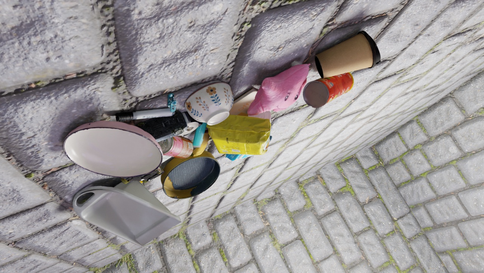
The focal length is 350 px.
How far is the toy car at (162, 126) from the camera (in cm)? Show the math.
Opposite edges: (140, 128), (184, 114)
Actual size across the view ≈ 10.2 cm
Size in the image = √((184 - 140)² + (128 - 114)²) = 46 px
Depth = focal length × actual size / size in the image = 350 × 10.2 / 46 = 77.6 cm
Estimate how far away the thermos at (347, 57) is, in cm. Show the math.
Opposite edges: (319, 74), (376, 44)
Actual size across the view ≈ 15.7 cm
Size in the image = √((376 - 319)² + (74 - 44)²) = 64 px
Depth = focal length × actual size / size in the image = 350 × 15.7 / 64 = 85.9 cm
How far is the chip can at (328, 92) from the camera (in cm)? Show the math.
Opposite edges: (303, 98), (353, 80)
Actual size across the view ≈ 14.4 cm
Size in the image = √((353 - 303)² + (98 - 80)²) = 53 px
Depth = focal length × actual size / size in the image = 350 × 14.4 / 53 = 95.1 cm
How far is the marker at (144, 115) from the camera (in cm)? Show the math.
Opposite edges: (116, 119), (173, 112)
Actual size across the view ≈ 12.0 cm
Size in the image = √((173 - 116)² + (119 - 112)²) = 57 px
Depth = focal length × actual size / size in the image = 350 × 12.0 / 57 = 73.7 cm
